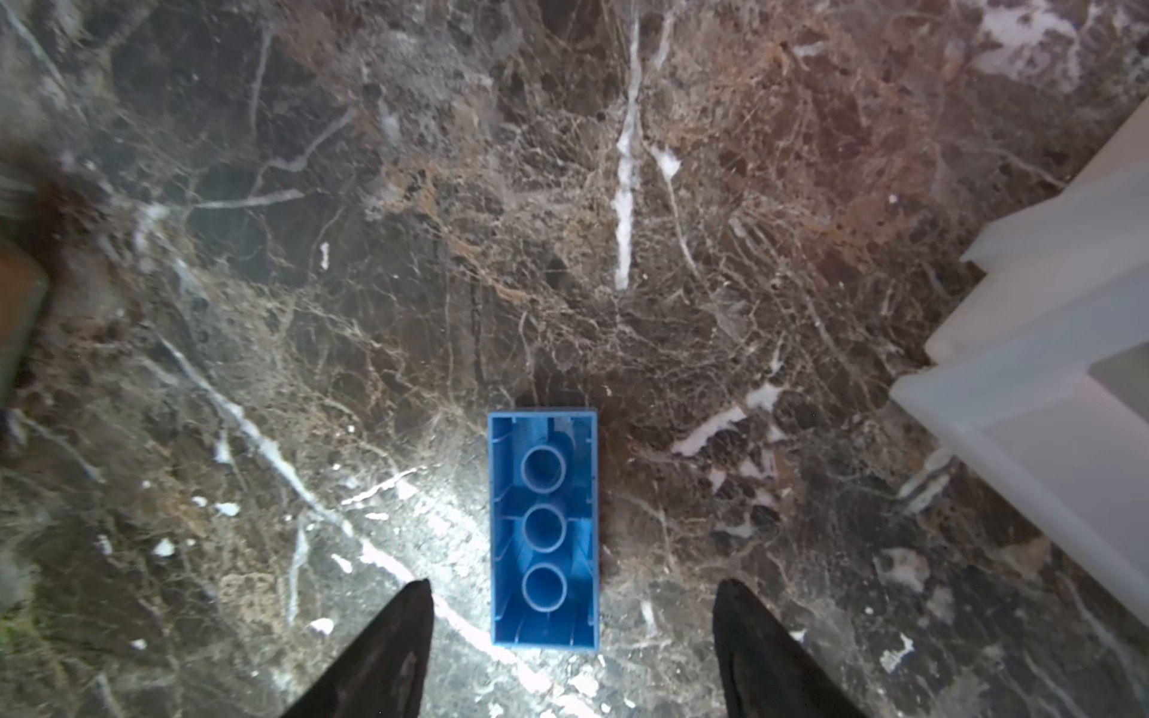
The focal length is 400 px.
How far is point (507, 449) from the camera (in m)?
0.137
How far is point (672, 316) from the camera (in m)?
0.135
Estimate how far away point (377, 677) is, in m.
0.069
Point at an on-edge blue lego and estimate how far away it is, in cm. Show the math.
Position in the image: (540, 442)
Endpoints: (491, 530), (597, 529)
Span in the image = √((597 - 491)² + (530 - 529)²) = 106 px
Real span ≈ 3.5 cm
Distance from the camera = focal length × real span / span in the image = 400 × 3.5 / 106 = 13.2 cm
